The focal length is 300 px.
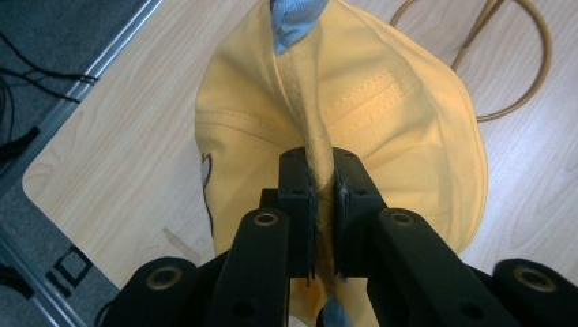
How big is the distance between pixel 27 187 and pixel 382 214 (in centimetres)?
44.0

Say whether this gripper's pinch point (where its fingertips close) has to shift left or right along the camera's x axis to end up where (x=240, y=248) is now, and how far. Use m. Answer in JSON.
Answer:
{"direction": "left", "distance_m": 0.020}

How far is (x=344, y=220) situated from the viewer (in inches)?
3.15

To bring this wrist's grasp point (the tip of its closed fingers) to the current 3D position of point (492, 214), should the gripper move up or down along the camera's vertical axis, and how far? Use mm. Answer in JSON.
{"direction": "down", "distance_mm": 41}

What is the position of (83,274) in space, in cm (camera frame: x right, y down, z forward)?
(-67.2, 36.3, 96.1)

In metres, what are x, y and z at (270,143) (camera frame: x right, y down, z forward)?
(-0.009, -0.009, 0.139)

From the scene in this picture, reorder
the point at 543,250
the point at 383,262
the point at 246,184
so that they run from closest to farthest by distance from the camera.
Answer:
the point at 383,262 < the point at 246,184 < the point at 543,250

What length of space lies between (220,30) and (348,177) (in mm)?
325

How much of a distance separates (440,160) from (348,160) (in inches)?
2.93

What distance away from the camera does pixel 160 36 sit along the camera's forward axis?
1.183 ft

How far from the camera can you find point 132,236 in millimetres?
325

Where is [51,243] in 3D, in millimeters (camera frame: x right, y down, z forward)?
(-806, 269, 994)

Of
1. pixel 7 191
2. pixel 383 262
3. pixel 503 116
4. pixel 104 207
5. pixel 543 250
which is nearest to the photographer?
pixel 383 262

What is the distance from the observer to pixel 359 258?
8.2 cm

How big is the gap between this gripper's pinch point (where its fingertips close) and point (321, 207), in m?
0.022

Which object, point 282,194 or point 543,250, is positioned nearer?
point 282,194

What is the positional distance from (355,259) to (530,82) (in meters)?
0.326

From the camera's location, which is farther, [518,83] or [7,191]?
[7,191]

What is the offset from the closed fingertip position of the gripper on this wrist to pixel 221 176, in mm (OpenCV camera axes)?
(-42, -1, 29)

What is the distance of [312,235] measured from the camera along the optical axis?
3.28 inches

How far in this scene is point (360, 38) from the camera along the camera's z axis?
0.497 ft

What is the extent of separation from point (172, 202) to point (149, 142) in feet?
0.250

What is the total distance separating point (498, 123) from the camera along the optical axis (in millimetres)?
292

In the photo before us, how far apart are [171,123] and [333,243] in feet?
0.983

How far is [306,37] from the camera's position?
0.105 m

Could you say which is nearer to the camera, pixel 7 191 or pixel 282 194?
pixel 282 194

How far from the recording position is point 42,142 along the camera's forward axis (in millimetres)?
1061
